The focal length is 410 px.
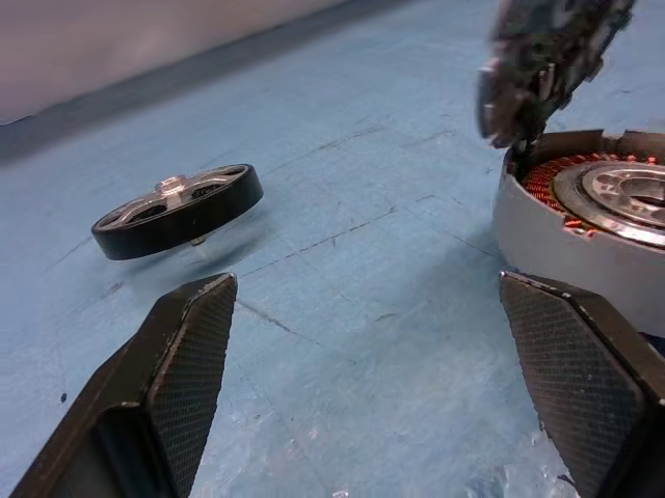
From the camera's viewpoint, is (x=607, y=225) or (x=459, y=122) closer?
(x=607, y=225)

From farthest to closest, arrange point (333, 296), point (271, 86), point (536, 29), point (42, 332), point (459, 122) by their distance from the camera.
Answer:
1. point (271, 86)
2. point (459, 122)
3. point (42, 332)
4. point (333, 296)
5. point (536, 29)

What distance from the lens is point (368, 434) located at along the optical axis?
0.391 ft

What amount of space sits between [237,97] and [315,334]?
0.994 feet

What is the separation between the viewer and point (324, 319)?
0.16 metres

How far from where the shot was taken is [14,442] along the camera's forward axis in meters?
0.14

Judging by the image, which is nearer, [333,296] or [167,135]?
[333,296]

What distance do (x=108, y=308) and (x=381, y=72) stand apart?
11.17 inches

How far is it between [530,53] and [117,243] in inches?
6.64

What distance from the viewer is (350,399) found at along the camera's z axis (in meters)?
0.13

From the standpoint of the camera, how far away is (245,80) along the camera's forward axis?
0.42 m

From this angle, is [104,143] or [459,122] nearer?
[459,122]

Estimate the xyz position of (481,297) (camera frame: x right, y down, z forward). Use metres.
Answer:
(0.054, 0.016, 0.150)

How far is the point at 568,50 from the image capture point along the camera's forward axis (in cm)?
12.3

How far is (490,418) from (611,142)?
0.12 meters

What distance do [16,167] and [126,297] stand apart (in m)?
0.28

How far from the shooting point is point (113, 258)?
7.07 inches

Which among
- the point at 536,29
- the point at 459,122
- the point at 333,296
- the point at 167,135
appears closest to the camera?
the point at 536,29

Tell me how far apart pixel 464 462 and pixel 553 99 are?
0.383 feet

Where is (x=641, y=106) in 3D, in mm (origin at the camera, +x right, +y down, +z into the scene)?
(168, -81, 222)

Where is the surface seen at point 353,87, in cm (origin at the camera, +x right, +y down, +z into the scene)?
(1.6, -13.8, 33.7)

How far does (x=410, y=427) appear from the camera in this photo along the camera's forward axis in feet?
0.39

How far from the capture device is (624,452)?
0.06 metres
